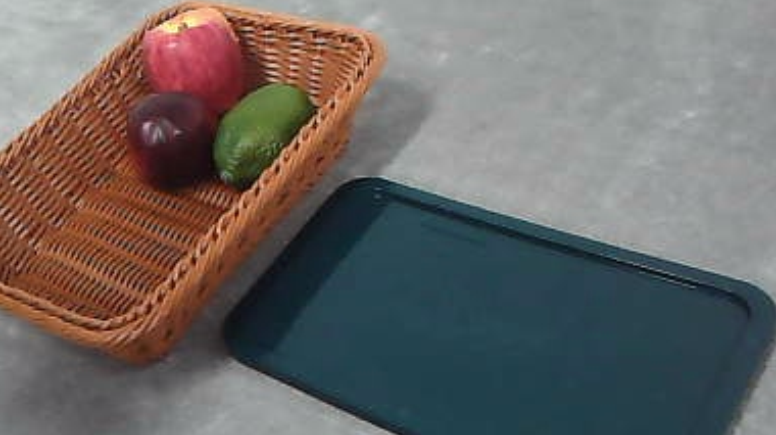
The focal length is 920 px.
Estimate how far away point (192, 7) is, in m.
0.653
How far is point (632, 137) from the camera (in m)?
0.586
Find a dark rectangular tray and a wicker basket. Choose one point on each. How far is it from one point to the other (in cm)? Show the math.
Dark rectangular tray: at (568, 364), depth ≈ 48.0 cm
Wicker basket: at (50, 235), depth ≈ 62.2 cm
Difference in the image plane ≈ 31.6 cm
Depth difference = 62.2 - 48.0 = 14.2 cm
Straight-line distance = √(difference in the image plane² + depth difference²) = √(31.6² + 14.2²) = 34.6 cm
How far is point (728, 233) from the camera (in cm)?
52.0
